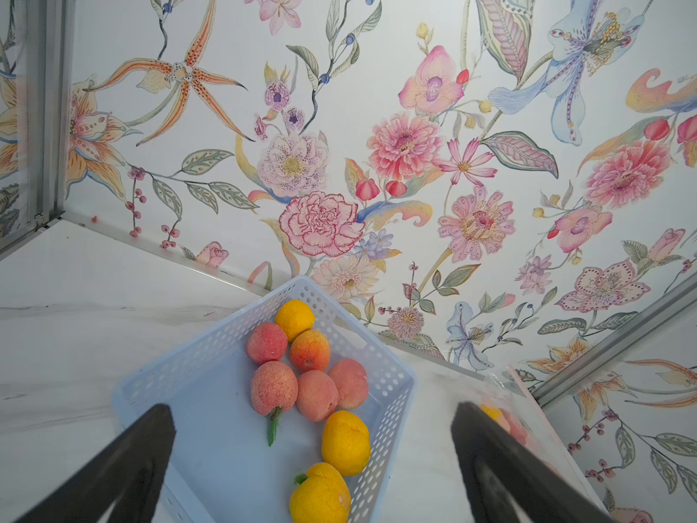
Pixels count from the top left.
<question>What planar nudge makes the fingers point straight at the blue basket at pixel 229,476? [m] Round it.</question>
<answer>0.09 to the left and 0.26 down</answer>
<question>The peach at pixel 349,375 closer than 0.16 m to the fingertips? Write 1 for yes and 0 for no.</question>
<answer>0</answer>
<question>Estimate the camera's range to the blue basket. [m] Round it. Just the number.</question>
<answer>0.32</answer>
